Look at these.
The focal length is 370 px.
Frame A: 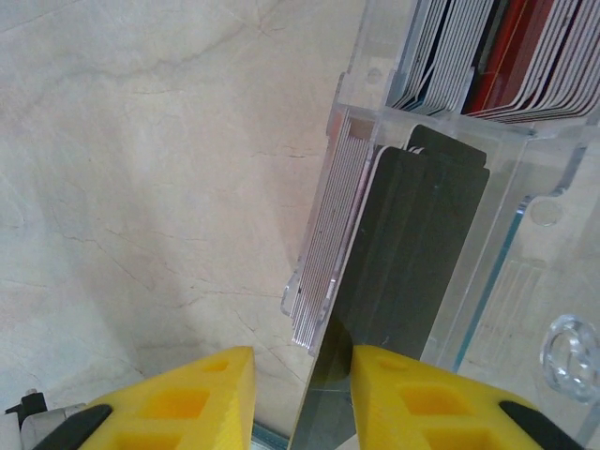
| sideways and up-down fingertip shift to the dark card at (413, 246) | Right 1.1 in / up 1.1 in. |
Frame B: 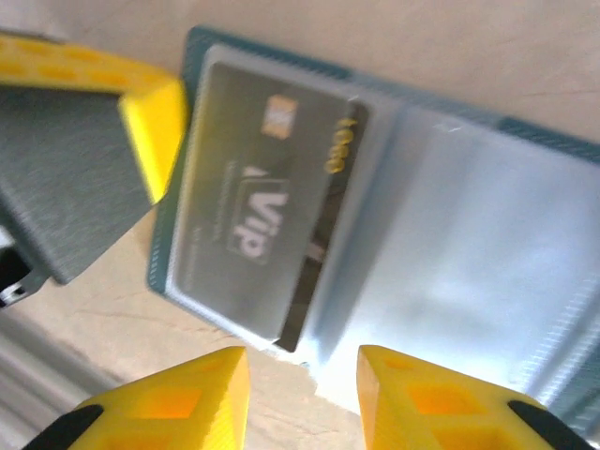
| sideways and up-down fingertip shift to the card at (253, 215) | Left 0.6 in / up 0.9 in. |
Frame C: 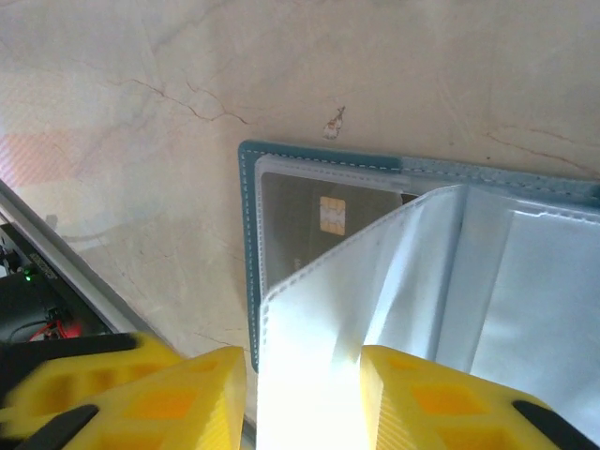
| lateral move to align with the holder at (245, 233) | Left 0.8 in. |
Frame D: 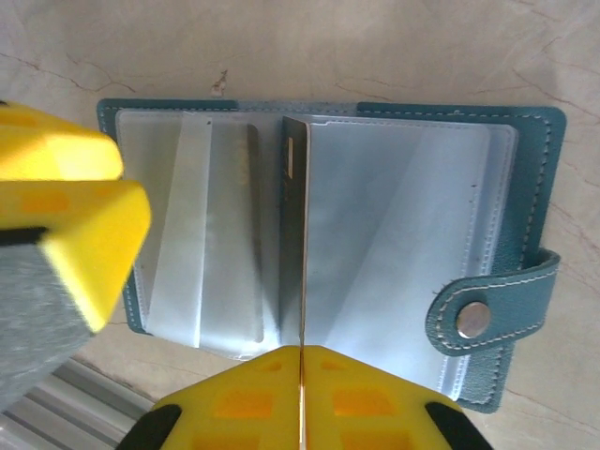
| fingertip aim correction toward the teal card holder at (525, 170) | Right 2.6 in / up 1.6 in. |
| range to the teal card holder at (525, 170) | 4.3 in. |
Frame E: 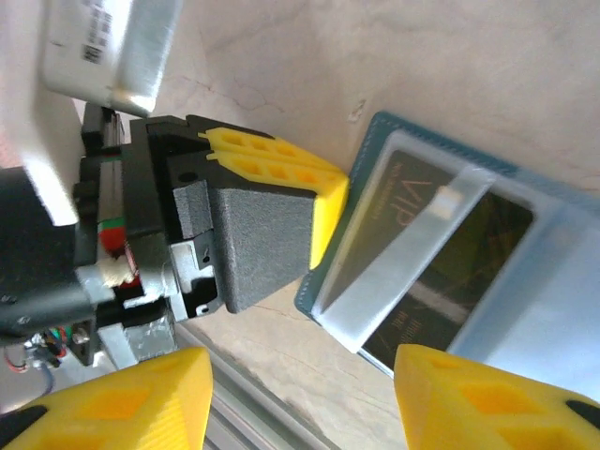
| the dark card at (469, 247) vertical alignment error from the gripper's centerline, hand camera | Up 0.3 in. |
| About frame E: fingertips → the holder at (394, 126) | 3.9 in. |
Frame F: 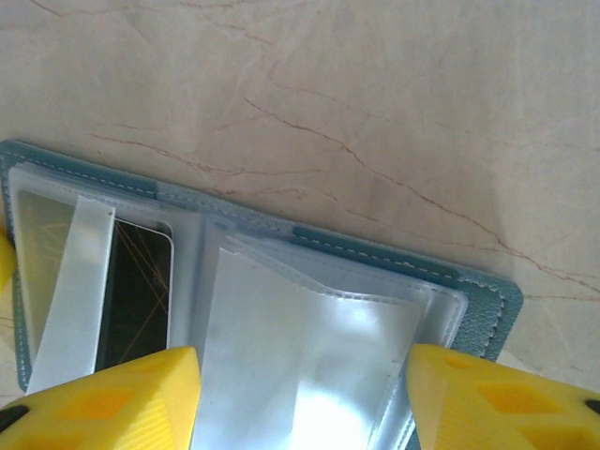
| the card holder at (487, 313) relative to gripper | Right 1.8 in / up 0.5 in / forward 0.2 in. |
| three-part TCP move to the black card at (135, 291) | Left 2.0 in / up 0.2 in / forward 1.0 in. |
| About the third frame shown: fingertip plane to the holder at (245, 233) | 2.4 in. |
